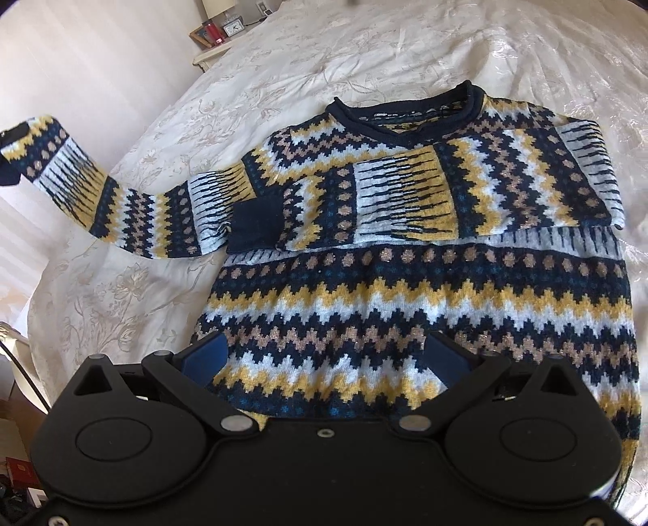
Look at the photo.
Estimate how far from the lens the spot at pixel x=484, y=238 is.

21.7 centimeters

Judging by depth only, is the spot at pixel x=325, y=57 nearer to the viewer than the spot at pixel x=245, y=360?

No

Can you measure the spot at pixel x=484, y=238 to the spot at pixel x=325, y=57?

50.1 centimeters

Which lies at a shorter distance from the camera: the spot at pixel x=203, y=217 or the spot at pixel x=256, y=88?

The spot at pixel x=203, y=217

